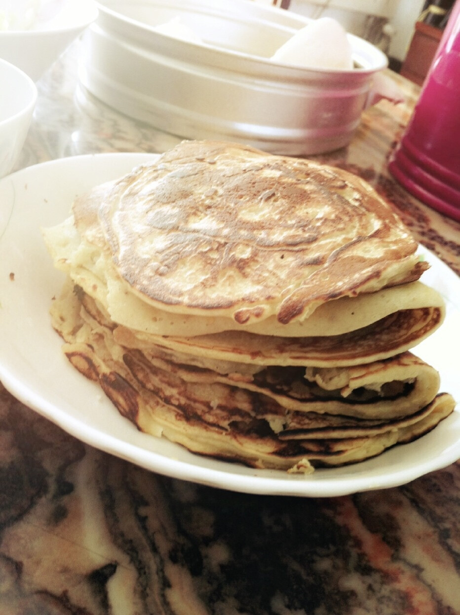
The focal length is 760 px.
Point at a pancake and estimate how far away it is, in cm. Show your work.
Location: (253, 404)
Edge pixels: (68, 358), (428, 429)
Size in the image = √((428 - 68)² + (429 - 358)²) = 367 px
Actual size ≈ 14.5 cm
Depth = focal length × actual size / size in the image = 760 × 14.5 / 367 = 30.0 cm
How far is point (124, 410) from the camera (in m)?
0.293
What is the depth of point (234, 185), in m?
0.328
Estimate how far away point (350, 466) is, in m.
0.290
